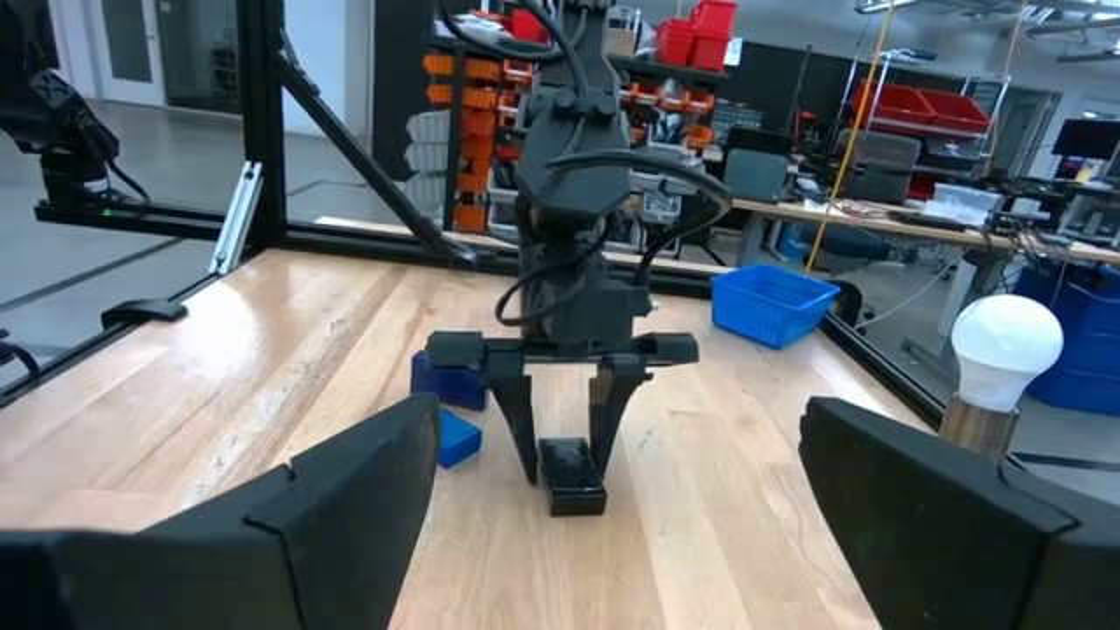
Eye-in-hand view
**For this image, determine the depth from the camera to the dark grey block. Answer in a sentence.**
It's about 363 mm away.

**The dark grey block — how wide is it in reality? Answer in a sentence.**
I'd estimate 35 mm.

